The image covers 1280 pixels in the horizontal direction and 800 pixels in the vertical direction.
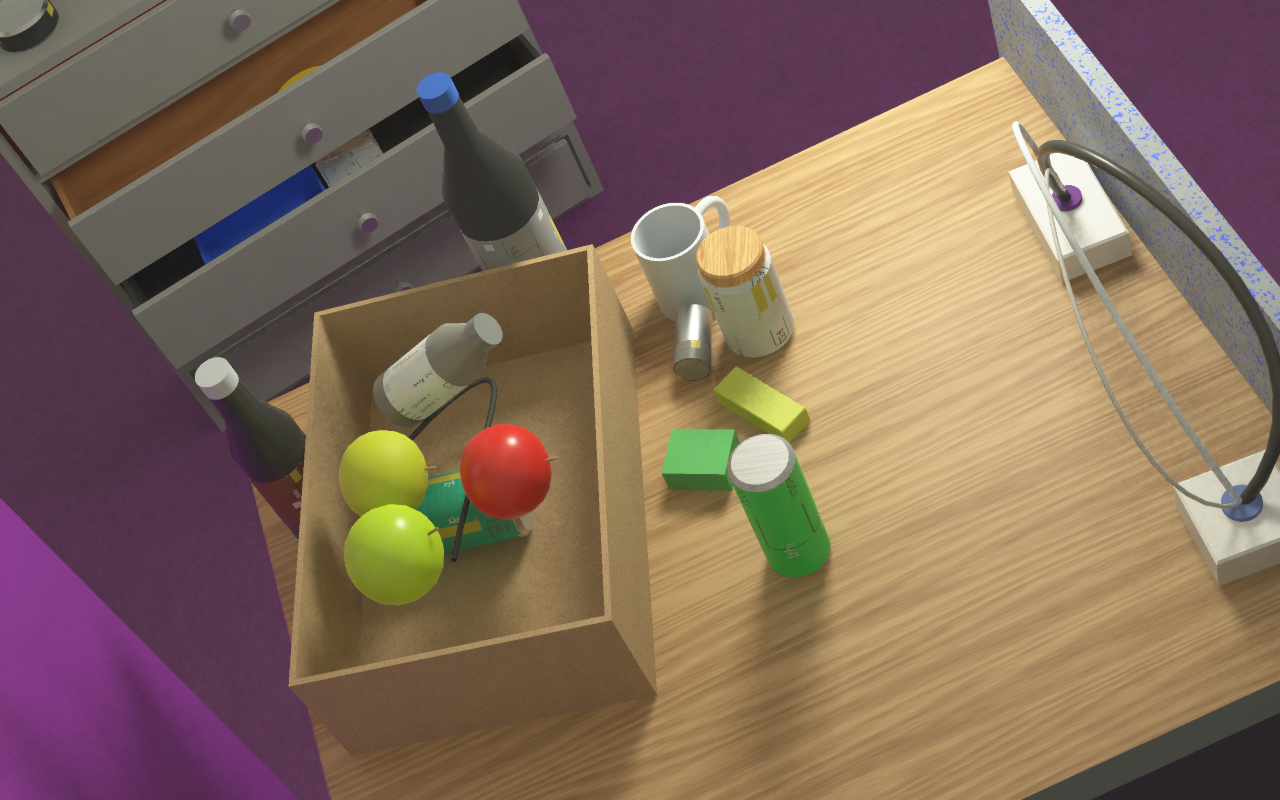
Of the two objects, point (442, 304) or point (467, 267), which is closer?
point (442, 304)

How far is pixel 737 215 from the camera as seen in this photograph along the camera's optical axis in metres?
1.804

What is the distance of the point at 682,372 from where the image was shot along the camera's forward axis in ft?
5.549

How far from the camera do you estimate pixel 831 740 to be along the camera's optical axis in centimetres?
145.5

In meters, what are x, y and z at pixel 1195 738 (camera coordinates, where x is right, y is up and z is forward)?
(0.356, -0.217, 1.237)

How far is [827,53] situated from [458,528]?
1.686m

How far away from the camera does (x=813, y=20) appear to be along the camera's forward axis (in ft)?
10.231

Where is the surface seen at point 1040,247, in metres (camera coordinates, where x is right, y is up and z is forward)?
(0.347, 0.132, 1.676)

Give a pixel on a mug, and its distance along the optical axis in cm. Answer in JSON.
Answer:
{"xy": [670, 240], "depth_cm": 174.7}

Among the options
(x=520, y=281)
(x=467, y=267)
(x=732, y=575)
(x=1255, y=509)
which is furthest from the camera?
(x=467, y=267)

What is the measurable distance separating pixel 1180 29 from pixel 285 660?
1594 mm

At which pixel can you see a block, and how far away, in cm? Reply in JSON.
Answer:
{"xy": [761, 404], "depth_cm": 163.8}

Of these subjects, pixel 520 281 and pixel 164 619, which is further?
pixel 164 619

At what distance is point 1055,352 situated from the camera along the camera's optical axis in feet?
5.269

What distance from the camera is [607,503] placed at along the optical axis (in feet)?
4.931

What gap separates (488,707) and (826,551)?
0.968 feet

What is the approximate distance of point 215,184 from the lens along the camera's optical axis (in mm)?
2538

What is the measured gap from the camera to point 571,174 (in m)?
2.960

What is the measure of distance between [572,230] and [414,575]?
155.8cm
